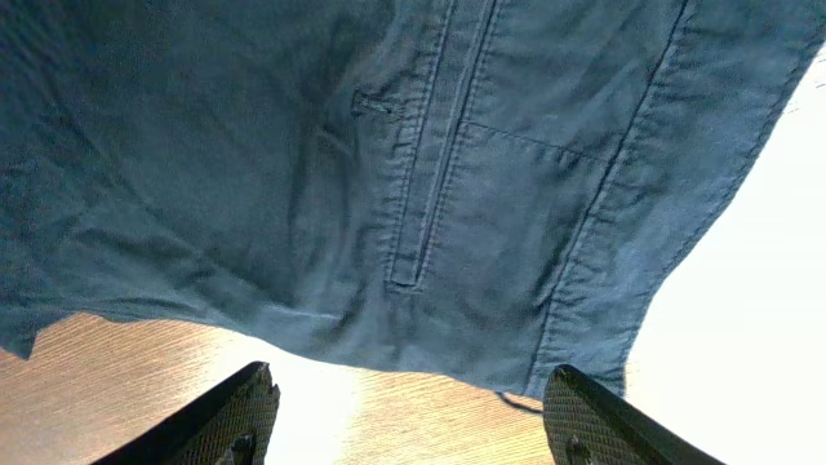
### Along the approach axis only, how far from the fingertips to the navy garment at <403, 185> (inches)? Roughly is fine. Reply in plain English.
In the pointing direction, the distance still to close between the jaws and the navy garment at <403, 185> is 4 inches.

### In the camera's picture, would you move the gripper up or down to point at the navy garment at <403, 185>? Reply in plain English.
Pointing the TCP at the navy garment at <403, 185> means moving it in the image up.

